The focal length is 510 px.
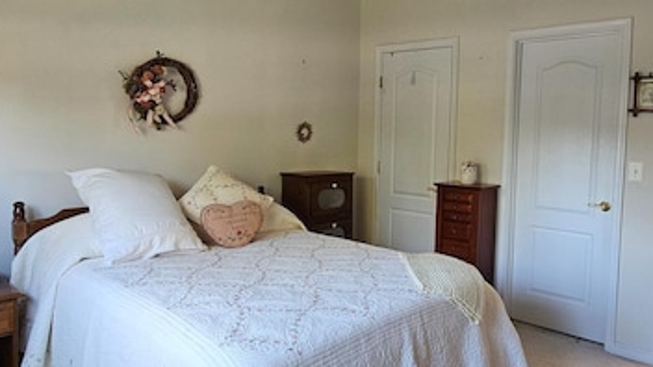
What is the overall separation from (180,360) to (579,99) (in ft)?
9.13

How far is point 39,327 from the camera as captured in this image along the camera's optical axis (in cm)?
246

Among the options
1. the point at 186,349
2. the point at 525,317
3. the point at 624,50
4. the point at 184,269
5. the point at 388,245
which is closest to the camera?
the point at 186,349

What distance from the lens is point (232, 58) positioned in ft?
11.8

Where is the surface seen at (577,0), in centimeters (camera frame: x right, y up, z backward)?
(164, 119, -304)

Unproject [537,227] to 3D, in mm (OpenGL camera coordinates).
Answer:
(1500, -311, -3395)

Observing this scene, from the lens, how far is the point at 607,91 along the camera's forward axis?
2.96 m

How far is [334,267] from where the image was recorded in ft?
7.78

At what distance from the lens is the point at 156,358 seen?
1.73m

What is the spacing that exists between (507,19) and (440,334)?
96.4 inches

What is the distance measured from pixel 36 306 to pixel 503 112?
291 centimetres

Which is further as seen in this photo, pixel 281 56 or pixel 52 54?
pixel 281 56

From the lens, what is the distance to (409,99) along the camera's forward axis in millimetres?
4101

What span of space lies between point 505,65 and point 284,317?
8.35 feet

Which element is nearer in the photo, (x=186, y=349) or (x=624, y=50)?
(x=186, y=349)

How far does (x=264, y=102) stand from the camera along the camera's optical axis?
381cm

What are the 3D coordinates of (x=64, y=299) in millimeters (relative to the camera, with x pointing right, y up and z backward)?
(-1078, -488, -2403)

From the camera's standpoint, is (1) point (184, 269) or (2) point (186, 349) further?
(1) point (184, 269)

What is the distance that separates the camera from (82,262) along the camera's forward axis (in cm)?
251

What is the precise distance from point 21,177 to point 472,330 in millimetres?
2351

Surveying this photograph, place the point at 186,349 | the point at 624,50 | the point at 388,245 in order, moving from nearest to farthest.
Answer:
the point at 186,349, the point at 624,50, the point at 388,245

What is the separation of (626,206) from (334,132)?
234 cm

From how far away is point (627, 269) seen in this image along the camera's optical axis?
9.55 ft
